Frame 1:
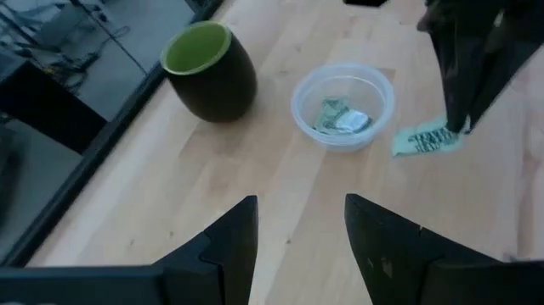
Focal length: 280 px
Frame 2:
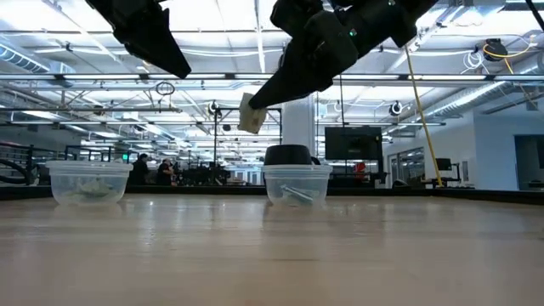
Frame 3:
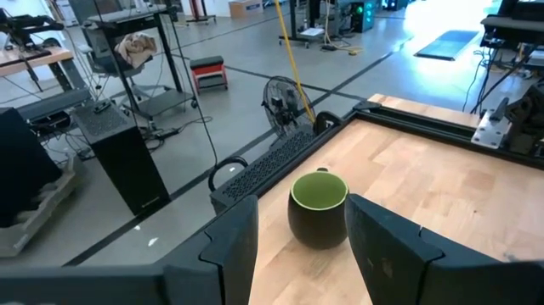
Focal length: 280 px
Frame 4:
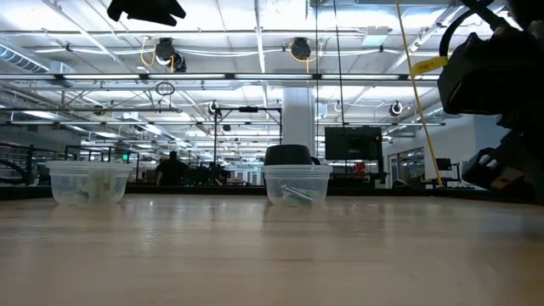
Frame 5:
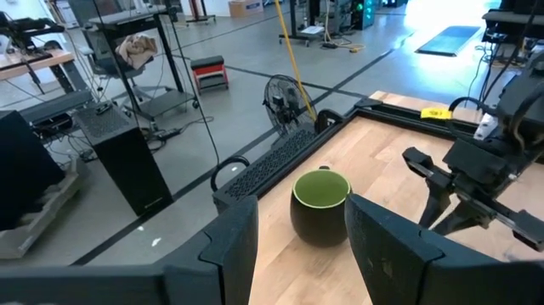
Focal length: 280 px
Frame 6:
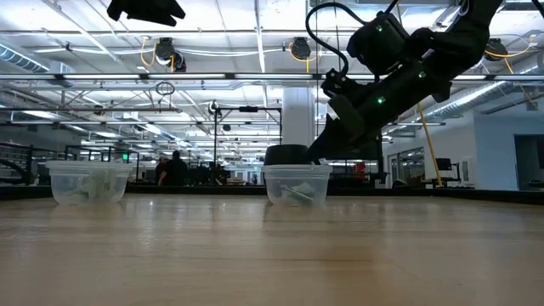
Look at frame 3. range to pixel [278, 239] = 47.7 centimetres
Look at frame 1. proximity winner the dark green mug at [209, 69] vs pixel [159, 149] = the dark green mug at [209, 69]
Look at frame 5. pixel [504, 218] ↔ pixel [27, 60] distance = 263.9 centimetres
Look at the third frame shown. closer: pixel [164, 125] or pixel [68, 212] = pixel [68, 212]
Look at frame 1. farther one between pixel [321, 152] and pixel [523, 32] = pixel [321, 152]
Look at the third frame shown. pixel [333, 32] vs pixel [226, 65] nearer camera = pixel [226, 65]
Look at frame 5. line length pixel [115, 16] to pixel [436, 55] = 377.6 centimetres
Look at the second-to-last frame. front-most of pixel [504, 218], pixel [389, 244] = pixel [389, 244]
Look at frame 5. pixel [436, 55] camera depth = 364.3 centimetres
